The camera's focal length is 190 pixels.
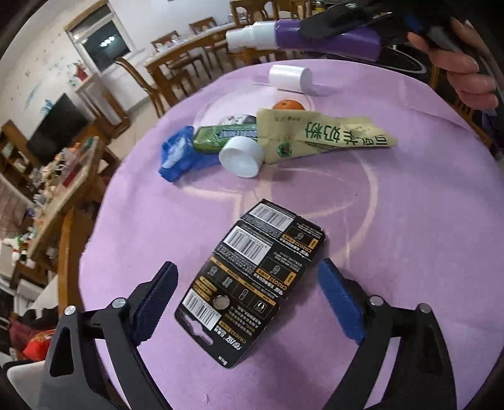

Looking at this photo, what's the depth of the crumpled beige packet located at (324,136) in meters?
0.141
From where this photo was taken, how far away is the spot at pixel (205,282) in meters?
0.118
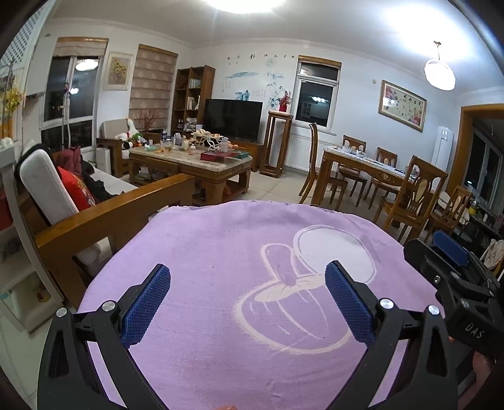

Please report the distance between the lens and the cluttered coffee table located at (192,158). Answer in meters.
1.850
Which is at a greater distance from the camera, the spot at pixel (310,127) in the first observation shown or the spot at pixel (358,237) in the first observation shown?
spot at pixel (310,127) in the first observation shown
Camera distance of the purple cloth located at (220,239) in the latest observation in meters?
0.309
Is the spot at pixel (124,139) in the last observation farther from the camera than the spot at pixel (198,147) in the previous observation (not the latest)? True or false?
true
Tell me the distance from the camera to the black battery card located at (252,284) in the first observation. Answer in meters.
0.109
